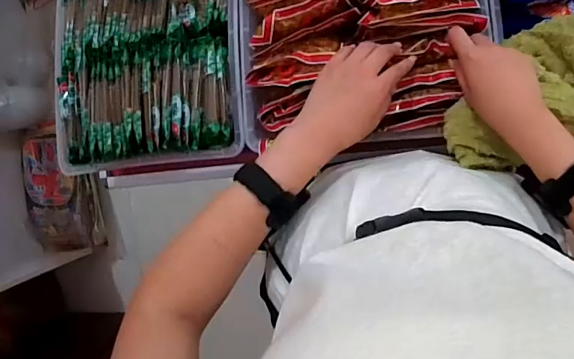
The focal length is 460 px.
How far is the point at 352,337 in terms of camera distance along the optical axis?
0.710 ft

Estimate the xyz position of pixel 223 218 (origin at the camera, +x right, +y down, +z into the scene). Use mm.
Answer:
(-54, 32, 381)

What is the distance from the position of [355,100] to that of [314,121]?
4.4 cm

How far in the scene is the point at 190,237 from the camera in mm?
374

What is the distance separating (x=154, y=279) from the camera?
366 mm

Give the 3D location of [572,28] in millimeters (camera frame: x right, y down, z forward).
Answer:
(286, -160, 389)

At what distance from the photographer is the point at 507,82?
374 mm

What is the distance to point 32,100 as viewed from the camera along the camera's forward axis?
1274mm

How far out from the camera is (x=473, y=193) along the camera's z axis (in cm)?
36.8

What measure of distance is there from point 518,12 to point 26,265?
4.508 feet

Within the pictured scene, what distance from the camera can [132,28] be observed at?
22.48 inches

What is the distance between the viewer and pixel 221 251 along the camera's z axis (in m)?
0.37

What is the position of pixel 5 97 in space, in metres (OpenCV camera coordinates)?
(-0.832, -0.220, 1.139)

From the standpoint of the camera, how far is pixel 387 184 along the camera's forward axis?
0.39m
